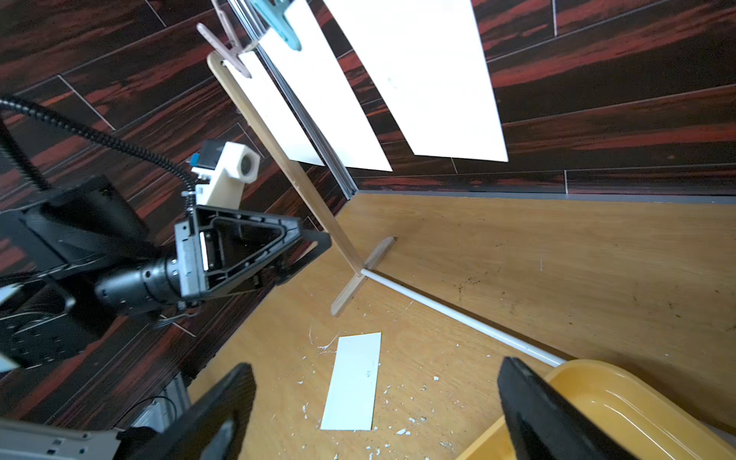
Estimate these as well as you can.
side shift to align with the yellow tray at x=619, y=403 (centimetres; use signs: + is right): 25.7
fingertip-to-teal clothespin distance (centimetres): 25.2
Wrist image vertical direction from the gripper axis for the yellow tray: down
